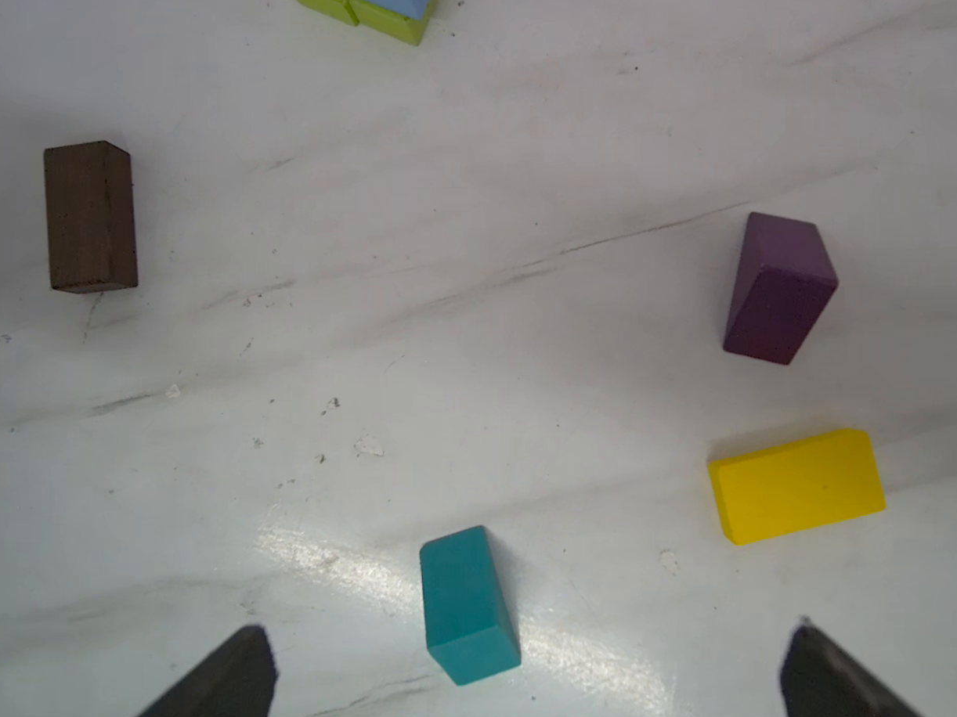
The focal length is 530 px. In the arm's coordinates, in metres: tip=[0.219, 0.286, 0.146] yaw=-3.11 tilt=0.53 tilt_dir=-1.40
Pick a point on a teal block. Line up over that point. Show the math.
Teal block: pixel (468, 604)
Going straight down, the gripper lands at: (545, 500)
Error right in the picture: about -0.029 m
Error up in the picture: about -0.034 m
Picture right, in the arm's axes = (cos(yaw), sin(yaw)) = (cos(-3.11), sin(-3.11)) = (-1.000, -0.032)
Picture up, in the arm's axes = (-sin(yaw), cos(yaw)) = (0.032, -1.000)
Move = error right * picture right + error up * picture up = -0.029 * (-1.000, -0.032) + (-0.034) * (0.032, -1.000) = (0.028, 0.035) m
Target = tip + move = (0.219, 0.286) + (0.028, 0.035) = (0.247, 0.321) m
Distance to move = sqrt(0.028^2 + 0.035^2) = 0.045 m
Lined up to begin with (within 0.02 m)? 0.045 >= 0.02, so no
